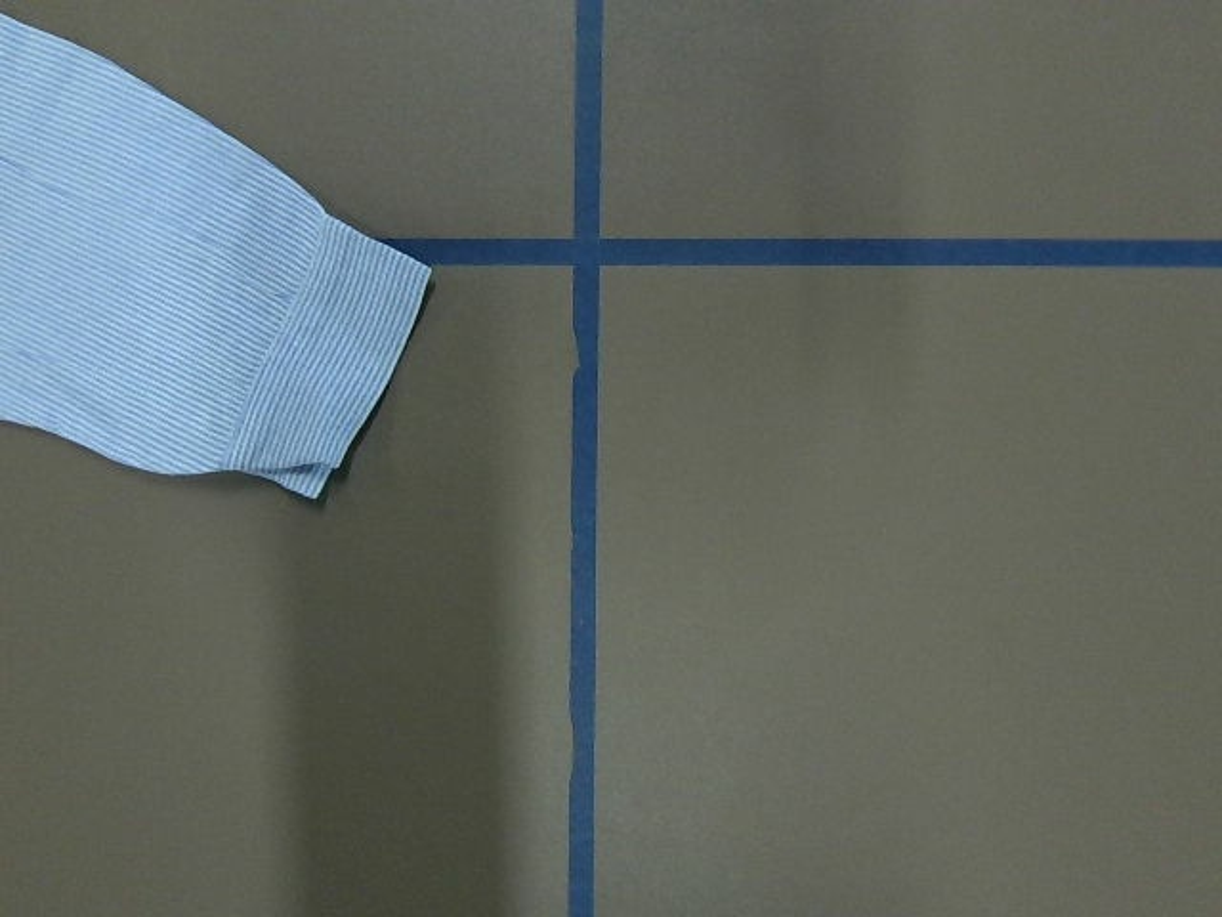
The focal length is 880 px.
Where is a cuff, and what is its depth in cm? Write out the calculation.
Pixel: (337, 348)
Endpoints: (279, 482), (381, 243)
Size in the image = sqrt((381 - 279)**2 + (482 - 243)**2) = 260 px
Actual size ~ 9.8 cm
Distance from the camera = focal length * actual size / size in the image = 880 * 9.8 / 260 = 33.2 cm
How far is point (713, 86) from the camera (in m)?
0.33
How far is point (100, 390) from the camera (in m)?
0.34
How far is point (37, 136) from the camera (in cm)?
33.9
